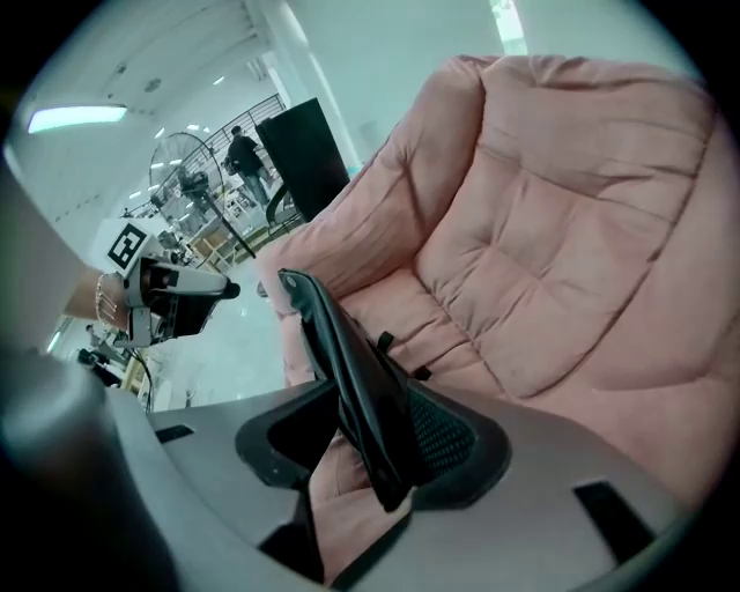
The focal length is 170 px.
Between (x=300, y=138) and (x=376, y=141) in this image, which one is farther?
(x=376, y=141)

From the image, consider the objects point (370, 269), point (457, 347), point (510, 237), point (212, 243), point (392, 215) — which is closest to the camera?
point (510, 237)

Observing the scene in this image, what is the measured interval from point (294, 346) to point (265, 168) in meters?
3.31

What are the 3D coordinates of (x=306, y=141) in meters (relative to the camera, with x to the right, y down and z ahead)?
(-0.383, -0.900, 0.799)

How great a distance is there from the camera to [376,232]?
352 mm

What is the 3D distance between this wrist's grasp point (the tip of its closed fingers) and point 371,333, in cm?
25.8

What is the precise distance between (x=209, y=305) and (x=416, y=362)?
34.5 cm

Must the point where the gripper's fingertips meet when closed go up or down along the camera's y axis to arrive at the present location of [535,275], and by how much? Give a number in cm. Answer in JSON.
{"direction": "up", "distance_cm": 8.2}

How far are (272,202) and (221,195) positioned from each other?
259.7 cm

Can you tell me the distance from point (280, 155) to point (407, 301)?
112.2cm

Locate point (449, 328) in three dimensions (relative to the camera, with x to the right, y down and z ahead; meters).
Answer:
(0.150, 0.066, 0.323)

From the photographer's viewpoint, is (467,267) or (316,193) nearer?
(467,267)

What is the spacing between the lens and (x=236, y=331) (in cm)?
121.8

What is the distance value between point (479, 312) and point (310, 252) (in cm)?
34.5

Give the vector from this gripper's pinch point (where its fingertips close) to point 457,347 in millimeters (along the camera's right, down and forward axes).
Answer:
(162, 43, 190)

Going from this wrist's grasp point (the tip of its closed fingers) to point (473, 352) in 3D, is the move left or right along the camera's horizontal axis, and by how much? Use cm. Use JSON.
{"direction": "right", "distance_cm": 18.6}

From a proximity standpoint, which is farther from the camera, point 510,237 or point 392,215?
point 392,215

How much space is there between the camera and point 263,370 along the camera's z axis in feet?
3.08

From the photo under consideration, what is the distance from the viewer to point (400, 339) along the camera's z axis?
13.51 inches

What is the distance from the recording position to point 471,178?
0.28m

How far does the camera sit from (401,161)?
0.31 meters

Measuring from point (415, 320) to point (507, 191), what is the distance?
29.4 centimetres

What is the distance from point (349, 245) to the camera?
0.35 m

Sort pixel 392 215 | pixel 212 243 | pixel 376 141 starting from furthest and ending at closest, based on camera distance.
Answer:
pixel 212 243
pixel 376 141
pixel 392 215

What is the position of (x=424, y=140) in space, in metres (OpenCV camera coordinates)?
(0.104, -0.305, 0.273)

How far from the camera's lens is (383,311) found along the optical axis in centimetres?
37.5

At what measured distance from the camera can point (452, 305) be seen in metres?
0.33
